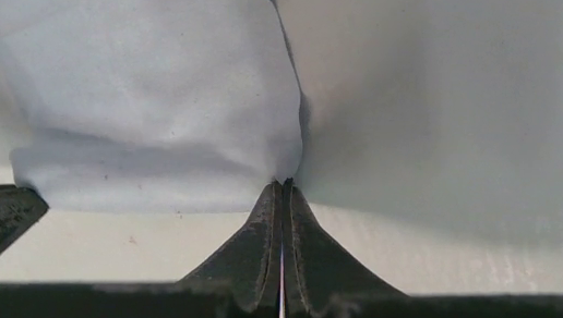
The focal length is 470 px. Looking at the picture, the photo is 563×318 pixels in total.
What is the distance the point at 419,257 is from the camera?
0.144m

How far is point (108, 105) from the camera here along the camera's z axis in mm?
175

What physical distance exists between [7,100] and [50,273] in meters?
0.103

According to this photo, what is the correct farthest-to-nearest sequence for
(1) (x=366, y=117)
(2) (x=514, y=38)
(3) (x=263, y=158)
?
(3) (x=263, y=158) > (1) (x=366, y=117) > (2) (x=514, y=38)

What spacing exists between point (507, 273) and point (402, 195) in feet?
0.120

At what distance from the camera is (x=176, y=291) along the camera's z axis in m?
0.034

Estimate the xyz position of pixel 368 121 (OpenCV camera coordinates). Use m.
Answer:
(0.024, -0.011, 0.131)

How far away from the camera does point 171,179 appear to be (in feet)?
0.583

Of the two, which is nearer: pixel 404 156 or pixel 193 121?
pixel 404 156

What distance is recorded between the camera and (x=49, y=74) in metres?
0.183

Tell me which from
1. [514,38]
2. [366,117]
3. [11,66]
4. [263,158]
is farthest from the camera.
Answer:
[11,66]

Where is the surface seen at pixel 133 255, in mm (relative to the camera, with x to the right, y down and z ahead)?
(-66, 43, 213)

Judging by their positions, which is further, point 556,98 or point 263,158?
point 263,158

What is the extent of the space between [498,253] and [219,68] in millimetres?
97

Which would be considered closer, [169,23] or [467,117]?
[467,117]

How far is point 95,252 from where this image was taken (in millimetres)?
227

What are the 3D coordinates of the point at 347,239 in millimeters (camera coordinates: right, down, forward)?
(22, 26, 154)

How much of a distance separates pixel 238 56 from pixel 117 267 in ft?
0.440

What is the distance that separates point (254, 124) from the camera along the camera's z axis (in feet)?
0.487

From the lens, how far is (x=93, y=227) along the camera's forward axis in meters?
0.219

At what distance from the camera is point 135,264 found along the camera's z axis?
21.6 centimetres

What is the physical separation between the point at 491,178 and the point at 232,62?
0.080m

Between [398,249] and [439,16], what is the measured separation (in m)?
0.072
